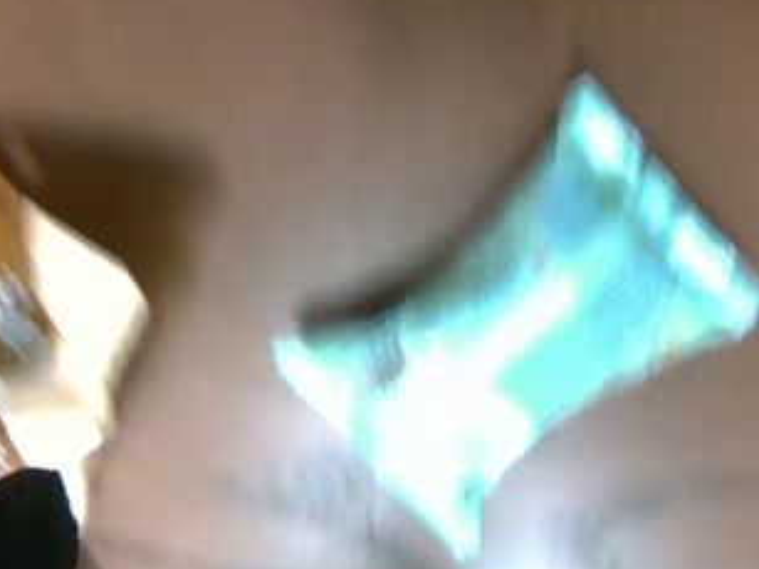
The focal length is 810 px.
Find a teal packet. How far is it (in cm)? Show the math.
Pixel: (602, 283)
Endpoints: (369, 463), (681, 188)
Apparent span = √((681 − 369)² + (463 − 188)²) = 416 px
True span ≈ 13.1 cm
Depth = focal length × true span / apparent span = 810 × 13.1 / 416 = 25.5 cm
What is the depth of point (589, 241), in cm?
23.9
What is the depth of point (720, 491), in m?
0.278
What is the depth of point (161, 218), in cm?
26.7
